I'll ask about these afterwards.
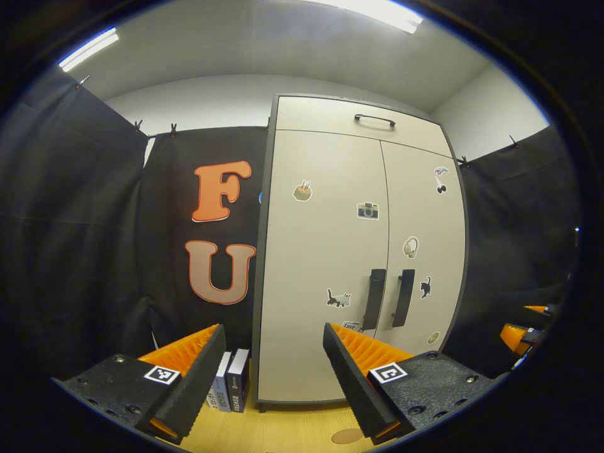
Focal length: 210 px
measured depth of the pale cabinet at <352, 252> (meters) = 0.391
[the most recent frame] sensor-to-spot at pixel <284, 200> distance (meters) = 0.407
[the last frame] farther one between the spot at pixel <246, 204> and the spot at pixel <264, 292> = spot at pixel <246, 204>
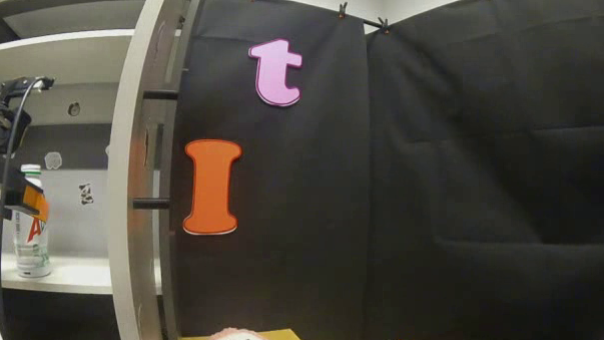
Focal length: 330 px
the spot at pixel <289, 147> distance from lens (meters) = 1.072
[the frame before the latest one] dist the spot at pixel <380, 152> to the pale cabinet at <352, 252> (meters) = 0.281
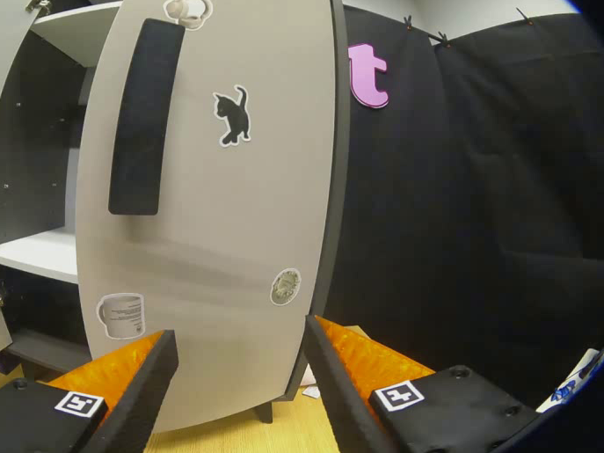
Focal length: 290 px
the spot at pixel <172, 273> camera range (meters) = 0.210
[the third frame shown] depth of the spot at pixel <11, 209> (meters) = 0.275
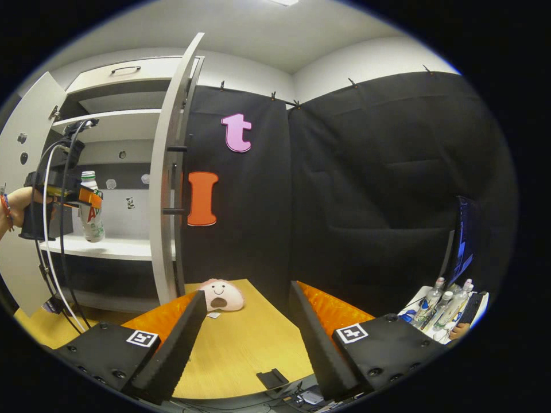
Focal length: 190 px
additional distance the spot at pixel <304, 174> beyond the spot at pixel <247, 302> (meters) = 0.430
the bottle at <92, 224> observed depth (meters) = 0.269
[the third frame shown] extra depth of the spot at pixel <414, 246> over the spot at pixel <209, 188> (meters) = 0.773
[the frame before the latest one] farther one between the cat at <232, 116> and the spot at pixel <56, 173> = spot at pixel <56, 173>
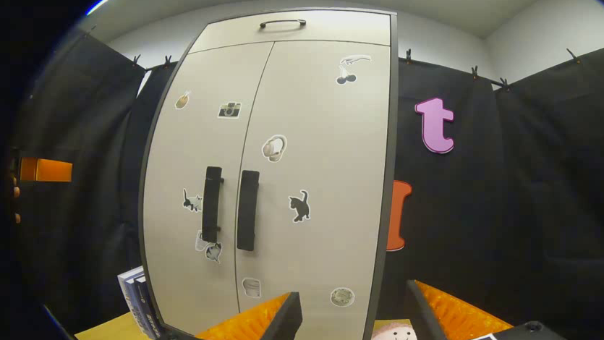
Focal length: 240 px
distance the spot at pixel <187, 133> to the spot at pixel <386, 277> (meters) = 0.911
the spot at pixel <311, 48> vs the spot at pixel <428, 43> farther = spot at pixel <428, 43>
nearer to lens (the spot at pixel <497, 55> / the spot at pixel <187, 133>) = spot at pixel <187, 133>
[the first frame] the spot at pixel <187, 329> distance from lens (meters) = 0.763
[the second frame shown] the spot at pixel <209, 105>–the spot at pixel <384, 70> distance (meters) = 0.716
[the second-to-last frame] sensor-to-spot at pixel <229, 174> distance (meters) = 0.997
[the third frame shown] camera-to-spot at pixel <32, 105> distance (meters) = 0.277
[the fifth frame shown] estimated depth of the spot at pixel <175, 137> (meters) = 0.466
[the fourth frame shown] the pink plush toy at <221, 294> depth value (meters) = 0.633
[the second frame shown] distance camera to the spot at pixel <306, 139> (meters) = 1.101
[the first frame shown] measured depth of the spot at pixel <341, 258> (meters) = 0.389
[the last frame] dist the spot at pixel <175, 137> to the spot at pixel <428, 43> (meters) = 2.072
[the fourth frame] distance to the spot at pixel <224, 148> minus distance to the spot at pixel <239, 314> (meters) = 0.348
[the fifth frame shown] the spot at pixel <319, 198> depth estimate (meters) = 0.396
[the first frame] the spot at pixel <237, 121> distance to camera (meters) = 1.146
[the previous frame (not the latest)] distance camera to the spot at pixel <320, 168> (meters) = 1.109
